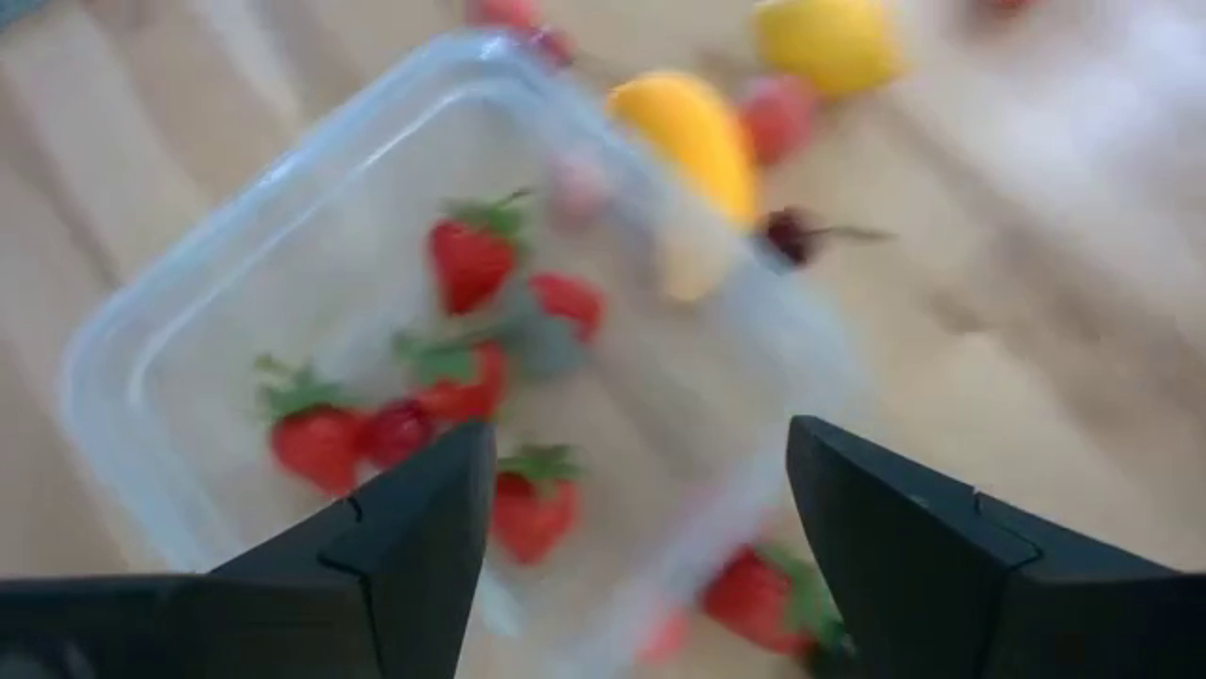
- Would moving the strawberry at (534, 517) rightward in the camera view bring it horizontally closer to the pink fruit at (777, 102)?
- Yes
- If the pink fruit at (777, 102) and the strawberry at (534, 517) were both pushed rightward across the camera's view, which of the pink fruit at (777, 102) or the strawberry at (534, 517) would be in the lead?
- The pink fruit
- Reading the picture as a north-up map, is the strawberry at (534, 517) further south than the pink fruit at (777, 102)?
- Yes
